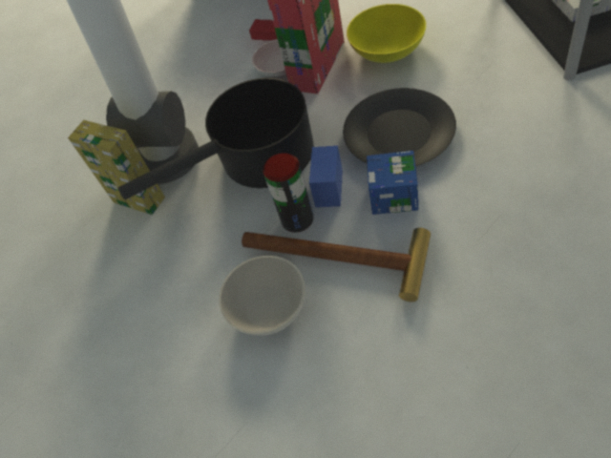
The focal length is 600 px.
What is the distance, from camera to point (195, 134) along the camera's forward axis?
3.659 ft

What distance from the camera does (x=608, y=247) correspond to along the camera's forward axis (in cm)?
83.2

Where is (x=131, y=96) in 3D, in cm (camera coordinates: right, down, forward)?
(-27.2, -20.7, 93.4)

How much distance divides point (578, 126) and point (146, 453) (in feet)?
2.677

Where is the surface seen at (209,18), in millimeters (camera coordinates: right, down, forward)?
(-213, -467, 1325)

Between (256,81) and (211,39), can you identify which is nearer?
(256,81)

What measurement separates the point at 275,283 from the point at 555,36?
683 millimetres

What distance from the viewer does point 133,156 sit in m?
0.933

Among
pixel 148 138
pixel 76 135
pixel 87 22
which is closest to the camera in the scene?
pixel 87 22

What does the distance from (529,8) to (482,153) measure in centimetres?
36.9

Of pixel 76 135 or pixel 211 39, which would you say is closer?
pixel 76 135

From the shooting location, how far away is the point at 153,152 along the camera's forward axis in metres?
1.022

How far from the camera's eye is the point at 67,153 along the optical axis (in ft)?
3.766

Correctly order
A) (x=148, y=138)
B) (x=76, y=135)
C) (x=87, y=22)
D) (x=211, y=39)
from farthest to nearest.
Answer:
(x=211, y=39), (x=148, y=138), (x=76, y=135), (x=87, y=22)

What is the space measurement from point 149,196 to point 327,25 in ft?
1.474

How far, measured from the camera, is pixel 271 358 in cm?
82.5

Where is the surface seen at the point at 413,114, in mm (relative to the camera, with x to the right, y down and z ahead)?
(189, -200, 1041)

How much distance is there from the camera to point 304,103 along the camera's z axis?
0.971m

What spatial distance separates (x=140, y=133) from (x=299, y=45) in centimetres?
31.1

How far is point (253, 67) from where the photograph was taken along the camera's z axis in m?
1.199

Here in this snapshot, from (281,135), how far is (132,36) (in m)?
0.303

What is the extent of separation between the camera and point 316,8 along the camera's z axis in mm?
1030
